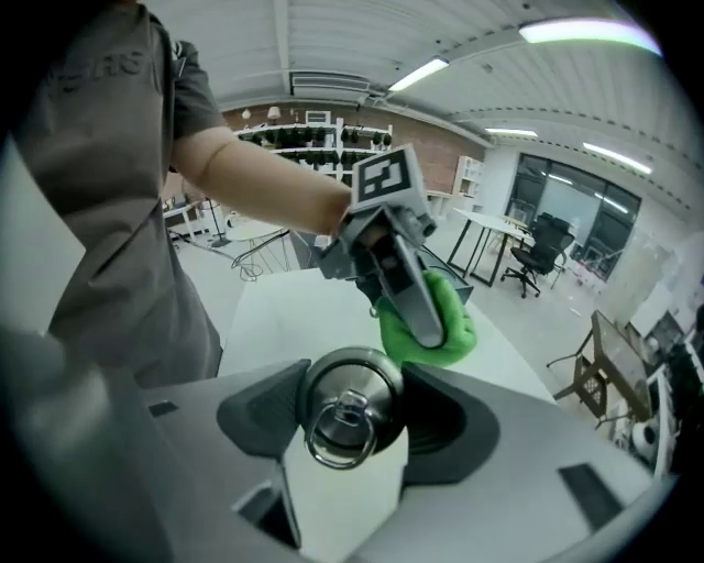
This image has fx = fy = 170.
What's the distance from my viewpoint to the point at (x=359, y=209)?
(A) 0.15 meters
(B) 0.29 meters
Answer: (A) 0.15 meters
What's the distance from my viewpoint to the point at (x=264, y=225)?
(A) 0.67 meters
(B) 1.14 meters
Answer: (B) 1.14 meters
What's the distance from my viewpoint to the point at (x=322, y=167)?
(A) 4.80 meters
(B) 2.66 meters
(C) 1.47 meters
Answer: (B) 2.66 meters
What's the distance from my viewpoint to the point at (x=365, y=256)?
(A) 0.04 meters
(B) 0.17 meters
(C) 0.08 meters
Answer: (B) 0.17 meters
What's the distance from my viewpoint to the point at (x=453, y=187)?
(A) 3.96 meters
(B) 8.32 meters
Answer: (A) 3.96 meters
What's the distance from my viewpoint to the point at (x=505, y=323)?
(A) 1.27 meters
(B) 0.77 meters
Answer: (A) 1.27 meters
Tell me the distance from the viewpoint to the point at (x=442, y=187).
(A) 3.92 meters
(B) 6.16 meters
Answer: (A) 3.92 meters
